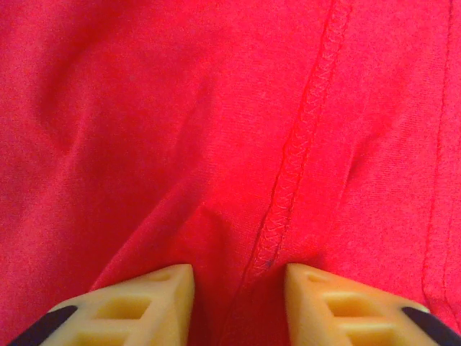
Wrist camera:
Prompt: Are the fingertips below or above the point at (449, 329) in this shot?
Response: above

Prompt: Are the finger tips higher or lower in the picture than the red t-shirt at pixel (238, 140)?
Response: lower

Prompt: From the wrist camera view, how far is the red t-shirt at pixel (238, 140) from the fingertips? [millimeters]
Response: 46 millimeters

